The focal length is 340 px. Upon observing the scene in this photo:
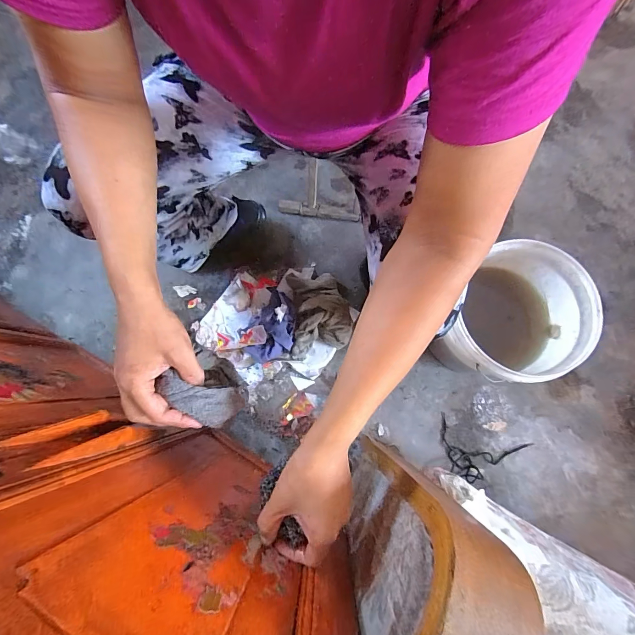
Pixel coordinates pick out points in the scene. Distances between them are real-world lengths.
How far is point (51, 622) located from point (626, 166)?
1.279 meters

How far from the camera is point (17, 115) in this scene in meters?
0.929

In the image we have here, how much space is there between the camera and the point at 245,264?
0.852 m

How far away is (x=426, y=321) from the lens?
30.7cm

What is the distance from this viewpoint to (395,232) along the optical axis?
389 millimetres

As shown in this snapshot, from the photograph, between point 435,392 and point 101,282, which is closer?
point 435,392

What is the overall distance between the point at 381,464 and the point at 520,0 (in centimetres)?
52.7

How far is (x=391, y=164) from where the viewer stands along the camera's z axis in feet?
1.373

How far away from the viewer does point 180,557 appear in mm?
266

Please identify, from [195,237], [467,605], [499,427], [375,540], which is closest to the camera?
[467,605]

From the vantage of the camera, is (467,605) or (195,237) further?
(195,237)

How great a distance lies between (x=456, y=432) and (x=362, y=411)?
55.9cm

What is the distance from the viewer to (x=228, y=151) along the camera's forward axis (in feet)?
1.570

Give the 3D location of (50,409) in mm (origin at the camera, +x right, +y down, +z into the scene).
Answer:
(-292, 101, 369)

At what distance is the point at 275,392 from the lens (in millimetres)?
801

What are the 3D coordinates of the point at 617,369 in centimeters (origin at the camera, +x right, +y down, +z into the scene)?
(69.3, 11.9, 77.9)

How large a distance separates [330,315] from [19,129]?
3.286 ft

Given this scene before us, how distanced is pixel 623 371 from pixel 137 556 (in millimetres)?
996

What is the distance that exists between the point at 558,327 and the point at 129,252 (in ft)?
2.458

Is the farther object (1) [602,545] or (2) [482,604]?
(1) [602,545]

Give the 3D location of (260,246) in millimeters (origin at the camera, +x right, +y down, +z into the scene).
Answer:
(-146, -181, 864)

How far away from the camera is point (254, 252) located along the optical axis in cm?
86.0

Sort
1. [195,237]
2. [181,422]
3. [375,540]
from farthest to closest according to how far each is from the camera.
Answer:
[195,237] > [375,540] > [181,422]
